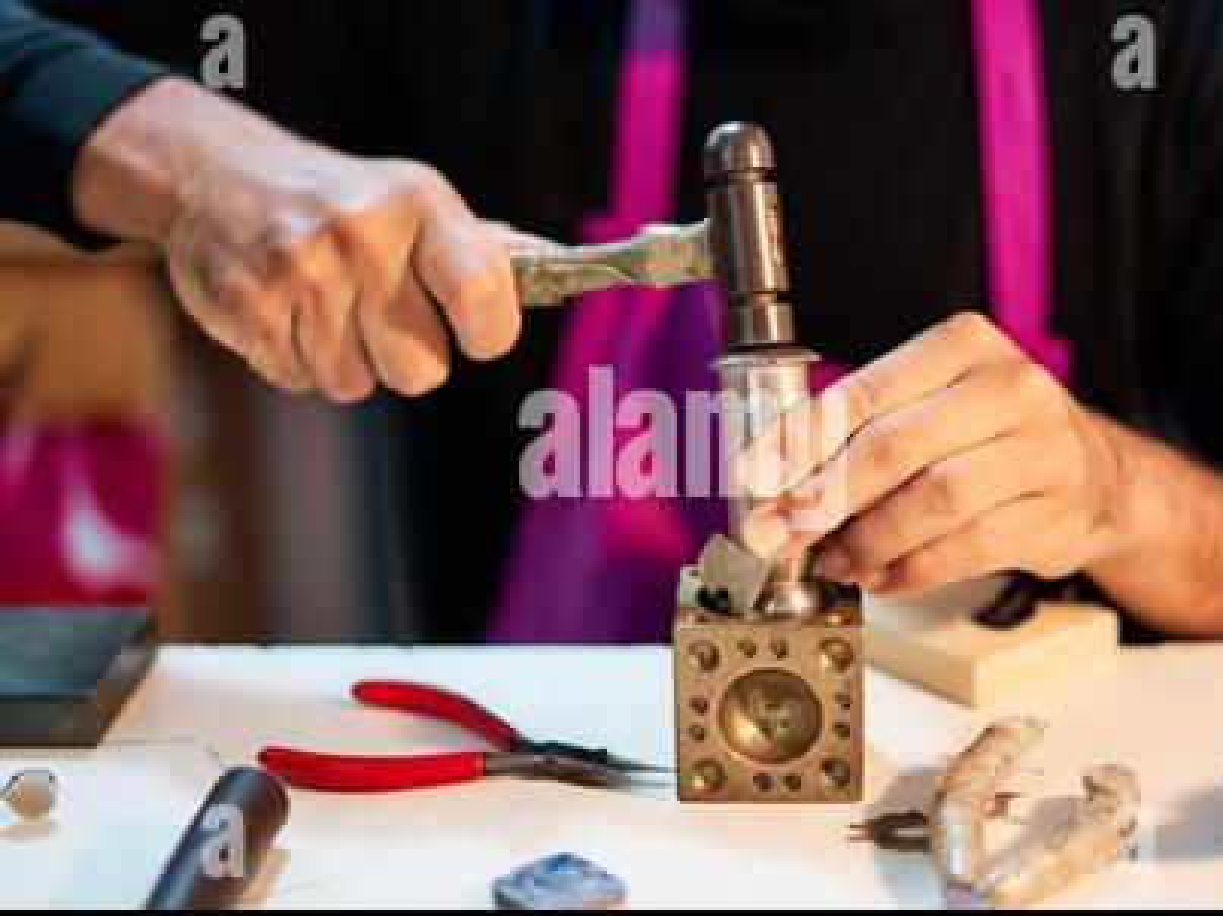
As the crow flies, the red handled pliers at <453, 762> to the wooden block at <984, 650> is 188 millimetres.
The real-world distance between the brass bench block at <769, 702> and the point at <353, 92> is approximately 477 millimetres.
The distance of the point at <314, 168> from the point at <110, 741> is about 207 millimetres.
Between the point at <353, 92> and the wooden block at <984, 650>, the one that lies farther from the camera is the point at <353, 92>.
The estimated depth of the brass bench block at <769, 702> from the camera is 802 millimetres.
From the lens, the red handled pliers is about 819 millimetres away.
